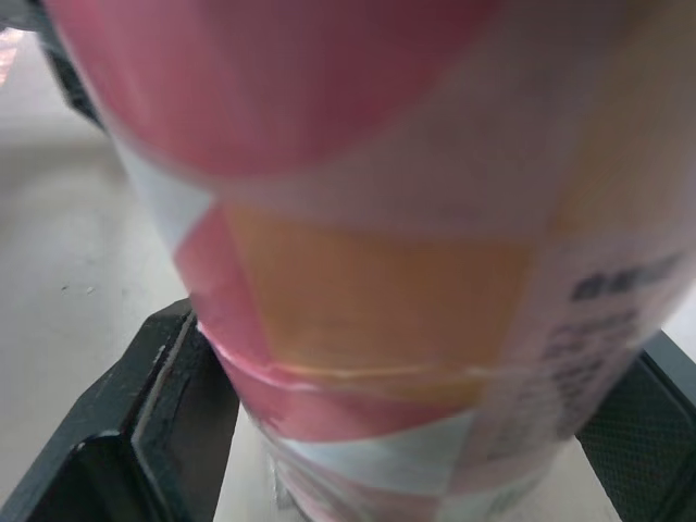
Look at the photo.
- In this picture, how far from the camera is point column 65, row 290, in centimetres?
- Approximately 14.8 cm.
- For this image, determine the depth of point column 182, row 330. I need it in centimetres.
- Approximately 6.8 cm.
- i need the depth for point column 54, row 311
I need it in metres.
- Approximately 0.141 m.
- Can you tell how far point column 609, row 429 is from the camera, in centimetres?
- Approximately 7.0 cm.
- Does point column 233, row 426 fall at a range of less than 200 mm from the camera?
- Yep.
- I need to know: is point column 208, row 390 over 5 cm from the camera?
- Yep.
